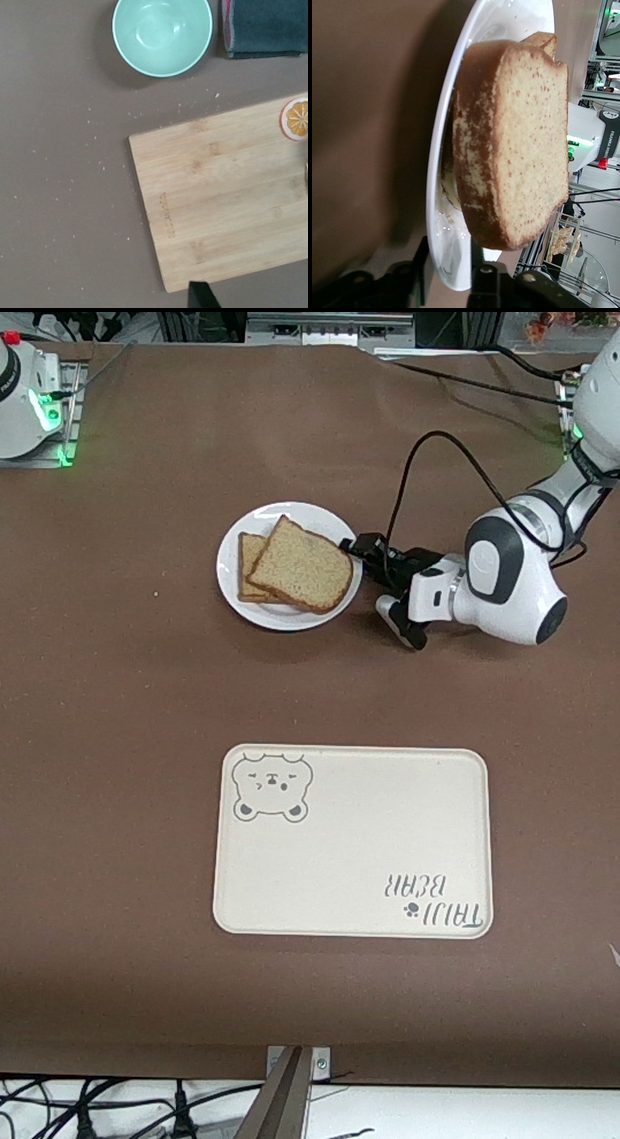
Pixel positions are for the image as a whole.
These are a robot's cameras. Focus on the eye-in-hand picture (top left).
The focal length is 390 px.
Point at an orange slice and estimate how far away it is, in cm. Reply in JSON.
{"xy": [300, 119], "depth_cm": 52.1}
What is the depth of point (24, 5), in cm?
50.5
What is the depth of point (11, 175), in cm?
54.3
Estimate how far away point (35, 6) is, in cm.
50.6
